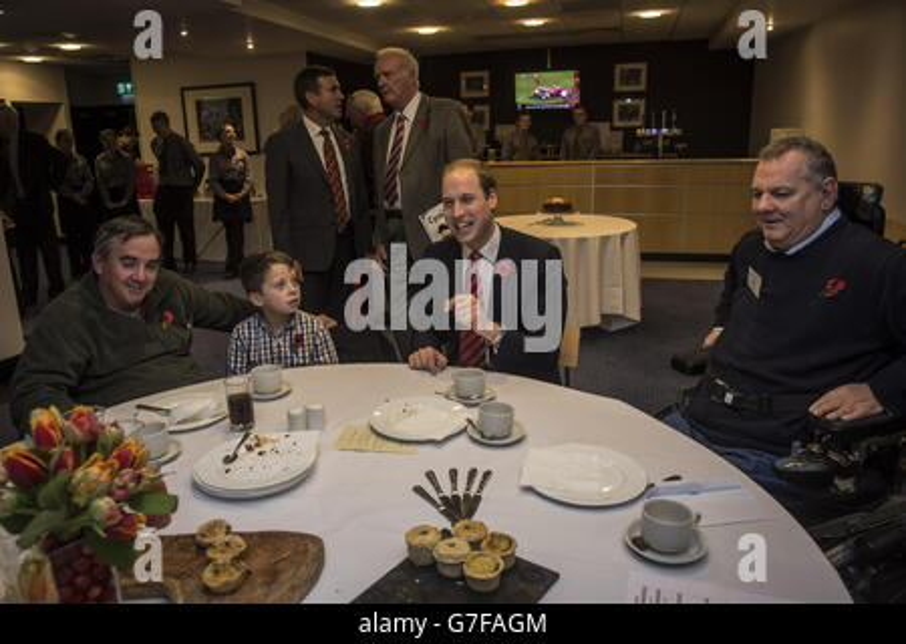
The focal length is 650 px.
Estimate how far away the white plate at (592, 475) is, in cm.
129.1
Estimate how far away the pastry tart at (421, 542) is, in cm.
103.2
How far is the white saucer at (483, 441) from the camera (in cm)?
148.0
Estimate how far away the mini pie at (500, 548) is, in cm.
102.6
